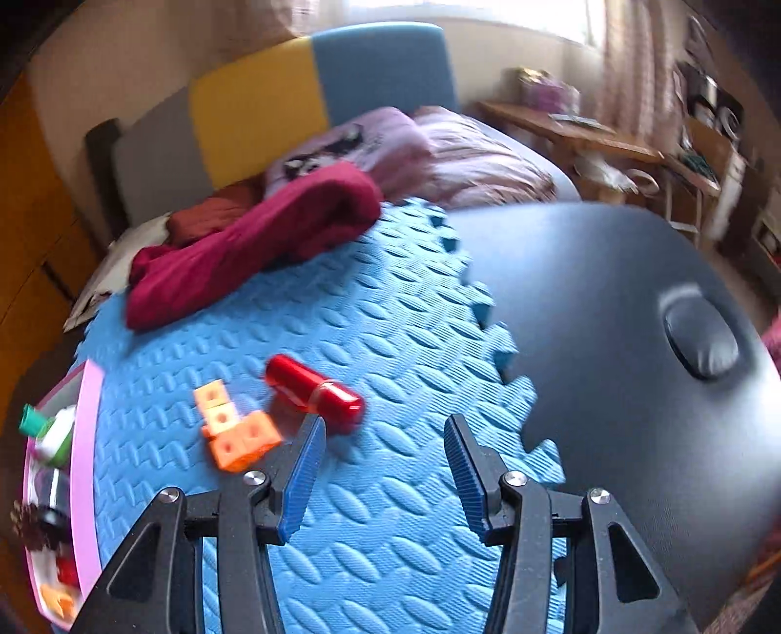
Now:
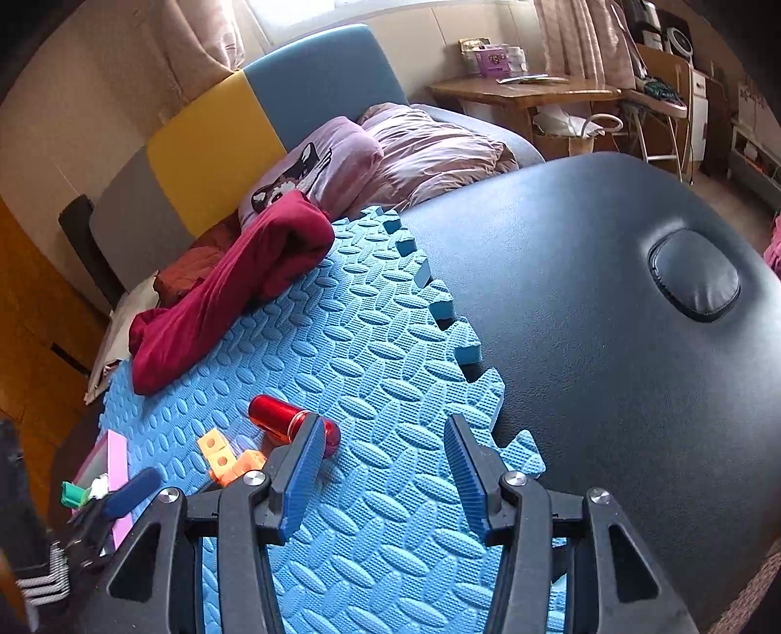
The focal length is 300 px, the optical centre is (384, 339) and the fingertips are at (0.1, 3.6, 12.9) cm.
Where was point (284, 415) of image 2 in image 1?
[307, 381]
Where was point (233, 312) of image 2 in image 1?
[256, 265]
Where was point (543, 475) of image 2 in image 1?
[561, 485]
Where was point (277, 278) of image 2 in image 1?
[315, 241]
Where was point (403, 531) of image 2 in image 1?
[420, 524]
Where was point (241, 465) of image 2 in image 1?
[246, 427]
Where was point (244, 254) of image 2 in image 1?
[288, 207]
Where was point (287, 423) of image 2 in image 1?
[309, 390]
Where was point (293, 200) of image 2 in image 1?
[349, 168]
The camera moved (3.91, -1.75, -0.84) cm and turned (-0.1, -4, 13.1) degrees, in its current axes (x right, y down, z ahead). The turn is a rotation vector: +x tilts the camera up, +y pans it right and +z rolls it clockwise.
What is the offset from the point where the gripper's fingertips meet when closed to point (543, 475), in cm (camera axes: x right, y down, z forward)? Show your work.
In image 1: (561, 485)
Lens distortion: too large to triangulate
Estimated depth ≈ 13.6 cm
Right of the camera ≈ 8.8 cm
Down from the camera ≈ 7.5 cm
Offset = (right, down, depth) - fingertips = (8.8, 7.5, 13.6) - (0.1, 3.6, 12.9) = (8.7, 3.9, 0.7) cm
Between the fingers? no
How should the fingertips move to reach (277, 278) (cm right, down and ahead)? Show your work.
In image 1: (315, 241)
Lens distortion: small
Without the rotation = (315, 241) rotated by (0.1, 4, -13.1) degrees = (316, 258)
Shift in x = 316 - 277 = 39 px
Pixels from centre = 316 - 384 = -68 px
Depth = (focal length * move right - pixels from centre * move ahead) / shift = (300 * 3.91 - (-68) * (-0.84)) / 39 = (1173 - 57.12) / 39 = 1115.88 / 39 = 28.6 cm
Right of the camera ≈ -10.8 cm
Down from the camera ≈ -6.2 cm
Offset = (right, down, depth) - fingertips = (-10.8, -6.2, 28.6) - (0.1, 3.6, 12.9) = (-10.9, -9.8, 15.7) cm
Between the fingers? no
